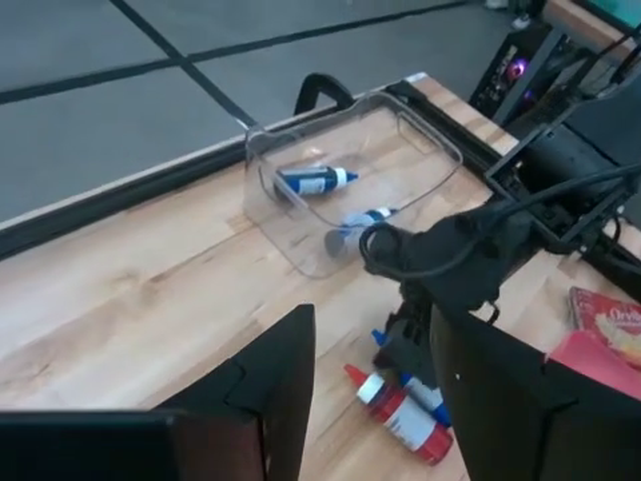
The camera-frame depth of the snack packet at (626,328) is 568 millimeters.
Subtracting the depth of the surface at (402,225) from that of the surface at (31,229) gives -166 millimeters.
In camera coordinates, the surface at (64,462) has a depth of 36 millimeters.
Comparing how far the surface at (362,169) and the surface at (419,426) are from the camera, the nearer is the surface at (419,426).
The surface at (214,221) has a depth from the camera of 528 millimeters.
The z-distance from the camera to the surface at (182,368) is 406 millimeters.
